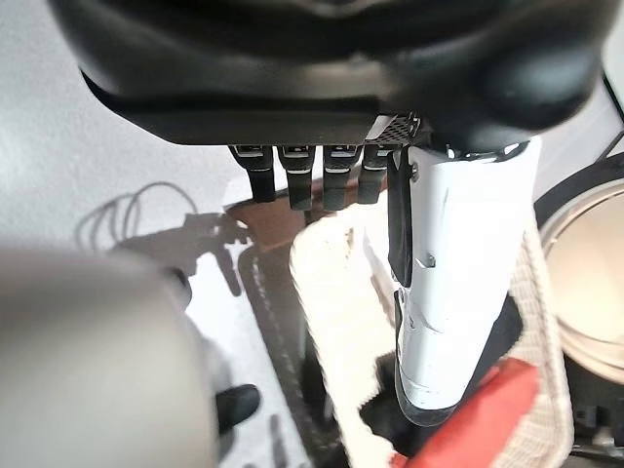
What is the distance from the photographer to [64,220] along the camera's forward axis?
18.87 inches

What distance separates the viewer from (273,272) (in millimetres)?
611

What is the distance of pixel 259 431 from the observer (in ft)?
1.96

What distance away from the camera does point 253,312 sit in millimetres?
592
